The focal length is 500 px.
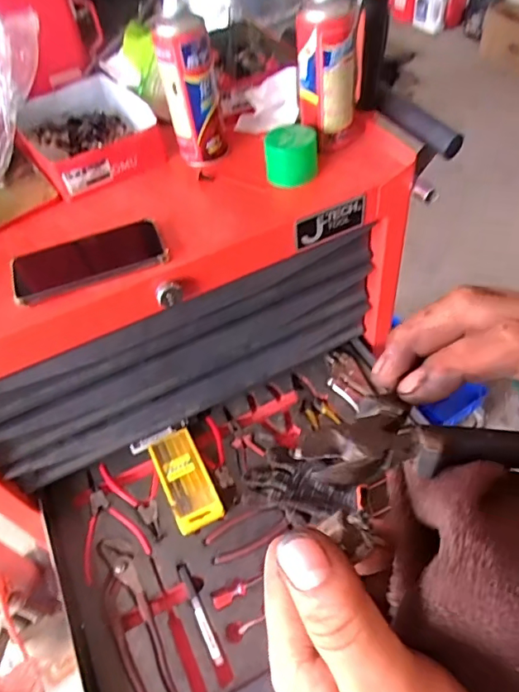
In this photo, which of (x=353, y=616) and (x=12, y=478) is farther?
(x=12, y=478)

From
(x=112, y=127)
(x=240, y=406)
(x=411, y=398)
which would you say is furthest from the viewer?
(x=240, y=406)

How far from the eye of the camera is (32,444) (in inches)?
26.58

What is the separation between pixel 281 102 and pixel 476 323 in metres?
0.591

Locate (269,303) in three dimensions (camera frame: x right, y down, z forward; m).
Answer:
(0.014, -0.058, 0.686)

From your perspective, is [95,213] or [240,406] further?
[240,406]

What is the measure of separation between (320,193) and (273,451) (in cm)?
37.9

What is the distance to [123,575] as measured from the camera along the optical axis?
2.252 feet

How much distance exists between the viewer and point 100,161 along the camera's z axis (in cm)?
64.9

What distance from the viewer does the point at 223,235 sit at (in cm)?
58.3

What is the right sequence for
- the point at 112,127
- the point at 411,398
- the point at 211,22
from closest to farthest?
the point at 411,398, the point at 112,127, the point at 211,22

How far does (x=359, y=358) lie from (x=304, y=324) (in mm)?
155

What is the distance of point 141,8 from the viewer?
87.5 cm

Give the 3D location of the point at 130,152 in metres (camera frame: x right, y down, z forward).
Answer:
(-0.169, -0.252, 0.673)

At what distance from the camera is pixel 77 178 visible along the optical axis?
25.42 inches

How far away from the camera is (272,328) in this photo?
729 millimetres

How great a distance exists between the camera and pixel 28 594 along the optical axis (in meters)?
1.128

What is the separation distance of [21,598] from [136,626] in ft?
2.047

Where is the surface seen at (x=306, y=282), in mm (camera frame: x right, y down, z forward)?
(64, -86, 688)

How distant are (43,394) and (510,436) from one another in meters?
0.556

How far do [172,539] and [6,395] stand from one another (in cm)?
29.9

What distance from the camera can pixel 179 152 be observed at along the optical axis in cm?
69.7
